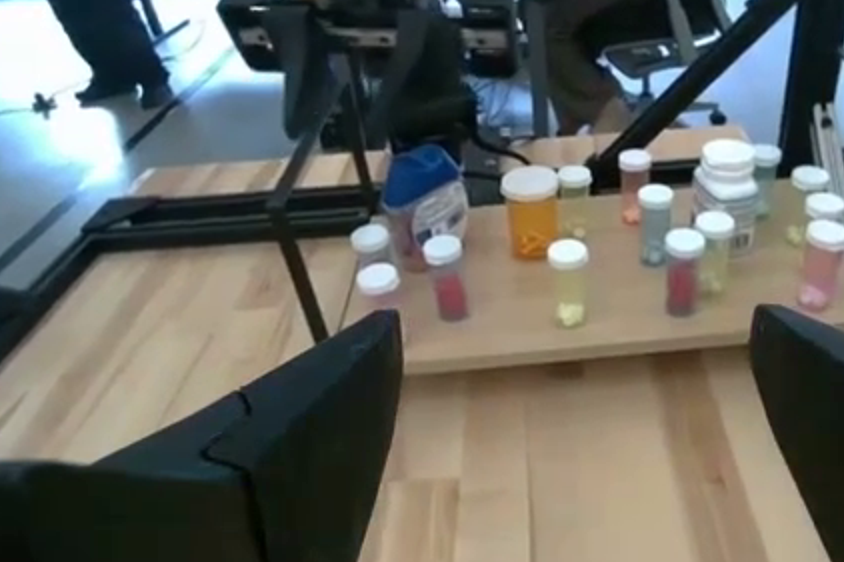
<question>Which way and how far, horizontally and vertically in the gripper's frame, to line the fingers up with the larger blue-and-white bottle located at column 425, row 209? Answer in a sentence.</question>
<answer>It's 8.1 centimetres left and 10.3 centimetres down in the gripper's frame.</answer>
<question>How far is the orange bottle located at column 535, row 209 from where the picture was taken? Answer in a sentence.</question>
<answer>It's 50.4 centimetres away.</answer>
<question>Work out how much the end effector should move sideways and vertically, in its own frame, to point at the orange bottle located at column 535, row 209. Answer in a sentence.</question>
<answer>In gripper coordinates, pointing the fingers straight at the orange bottle located at column 535, row 209 calls for a shift of 0.3 centimetres right and 10.6 centimetres down.</answer>
